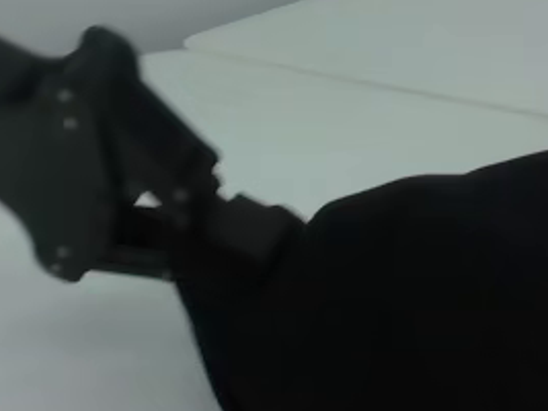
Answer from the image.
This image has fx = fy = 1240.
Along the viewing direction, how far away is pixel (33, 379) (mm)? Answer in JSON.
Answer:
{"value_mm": 438}
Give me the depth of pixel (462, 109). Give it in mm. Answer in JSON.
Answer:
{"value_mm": 652}
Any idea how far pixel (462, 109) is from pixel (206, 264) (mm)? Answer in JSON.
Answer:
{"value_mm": 281}
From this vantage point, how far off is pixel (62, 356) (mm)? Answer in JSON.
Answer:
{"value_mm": 452}
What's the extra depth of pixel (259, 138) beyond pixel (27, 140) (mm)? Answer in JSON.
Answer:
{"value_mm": 286}
